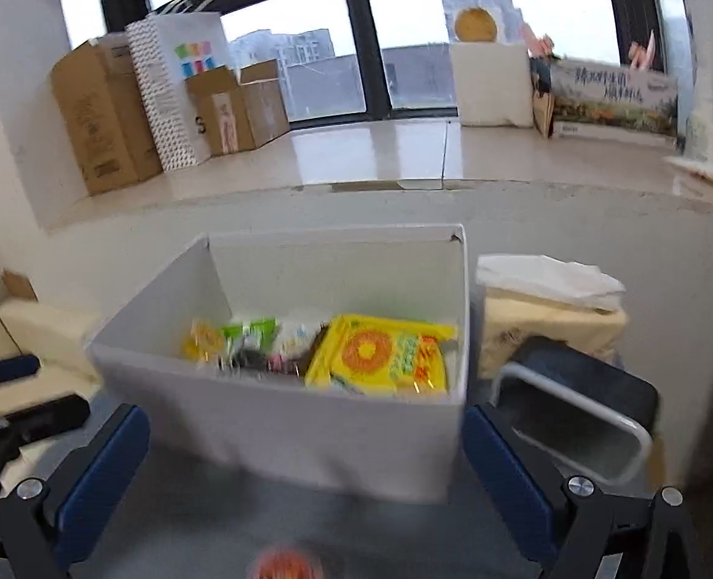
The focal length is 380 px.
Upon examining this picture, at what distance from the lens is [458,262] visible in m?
0.351

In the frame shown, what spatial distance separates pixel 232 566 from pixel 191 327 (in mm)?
263

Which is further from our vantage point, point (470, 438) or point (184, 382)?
point (184, 382)

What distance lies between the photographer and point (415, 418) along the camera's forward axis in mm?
185

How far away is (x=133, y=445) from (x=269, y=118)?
906 millimetres

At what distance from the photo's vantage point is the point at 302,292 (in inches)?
16.34

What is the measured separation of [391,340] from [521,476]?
26.5 cm

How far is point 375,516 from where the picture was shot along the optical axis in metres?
0.236

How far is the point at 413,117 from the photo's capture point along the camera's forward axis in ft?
2.889

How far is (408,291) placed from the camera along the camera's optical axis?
0.381m

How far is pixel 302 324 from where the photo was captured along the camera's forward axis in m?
0.431

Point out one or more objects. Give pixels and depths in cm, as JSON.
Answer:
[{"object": "yellow snack packet", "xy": [380, 353], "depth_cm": 33.4}, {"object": "white open bin", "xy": [284, 427], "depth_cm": 21.8}, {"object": "red round snack", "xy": [287, 578], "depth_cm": 17.5}, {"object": "green-and-white packet", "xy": [251, 335], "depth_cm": 40.4}]

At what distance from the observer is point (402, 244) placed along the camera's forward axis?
0.357 m

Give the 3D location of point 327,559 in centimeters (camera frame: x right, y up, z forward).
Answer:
(-1.3, -18.3, 20.9)

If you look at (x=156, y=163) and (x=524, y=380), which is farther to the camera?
(x=156, y=163)

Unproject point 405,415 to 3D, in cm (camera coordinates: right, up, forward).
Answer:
(2.6, -6.4, 18.6)

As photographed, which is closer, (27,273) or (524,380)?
(524,380)

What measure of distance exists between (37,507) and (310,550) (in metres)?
0.220
